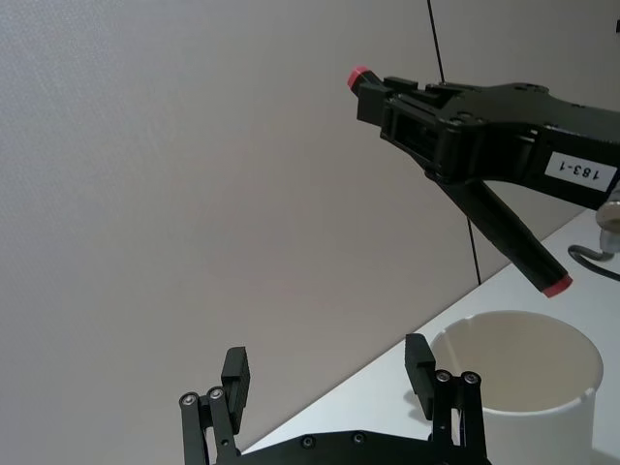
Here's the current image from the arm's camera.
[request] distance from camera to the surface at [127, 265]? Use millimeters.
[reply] 285 millimeters
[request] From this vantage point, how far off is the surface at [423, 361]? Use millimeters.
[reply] 151 millimeters
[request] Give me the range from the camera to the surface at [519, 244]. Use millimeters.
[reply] 164 millimeters
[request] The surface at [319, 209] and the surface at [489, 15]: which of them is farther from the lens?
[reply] the surface at [489, 15]
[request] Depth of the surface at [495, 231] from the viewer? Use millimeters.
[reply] 165 millimeters
